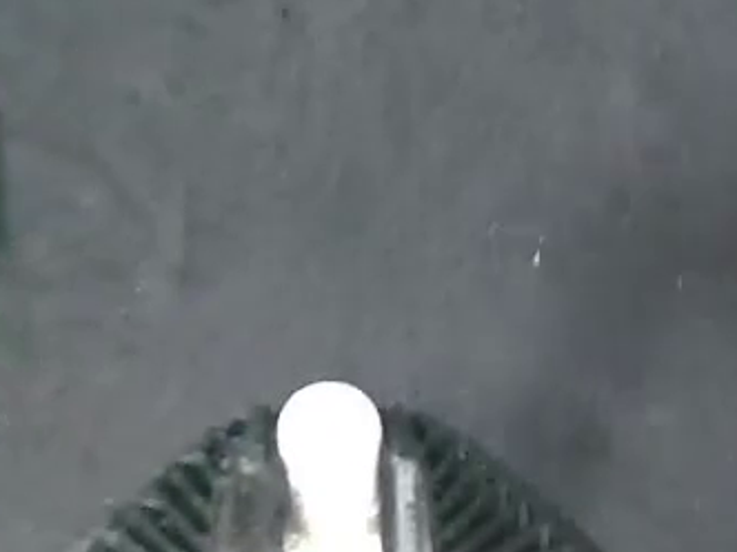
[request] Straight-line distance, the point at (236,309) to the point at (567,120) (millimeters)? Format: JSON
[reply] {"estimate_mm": 63}
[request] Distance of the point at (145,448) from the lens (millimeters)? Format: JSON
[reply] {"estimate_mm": 189}
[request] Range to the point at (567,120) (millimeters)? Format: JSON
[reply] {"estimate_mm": 141}
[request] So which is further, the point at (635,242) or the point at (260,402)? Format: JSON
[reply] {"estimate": "point at (260,402)"}
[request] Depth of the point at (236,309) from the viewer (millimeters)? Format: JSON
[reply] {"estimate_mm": 168}
